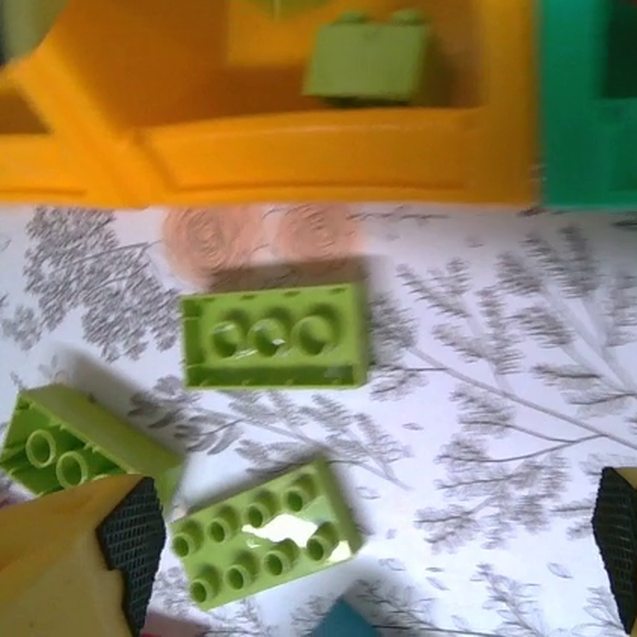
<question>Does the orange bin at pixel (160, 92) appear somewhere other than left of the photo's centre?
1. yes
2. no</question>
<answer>2</answer>
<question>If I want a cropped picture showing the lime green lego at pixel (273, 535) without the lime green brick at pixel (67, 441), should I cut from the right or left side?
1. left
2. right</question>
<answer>1</answer>
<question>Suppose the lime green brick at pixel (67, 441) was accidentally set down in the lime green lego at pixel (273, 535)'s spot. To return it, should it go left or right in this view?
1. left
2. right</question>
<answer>1</answer>
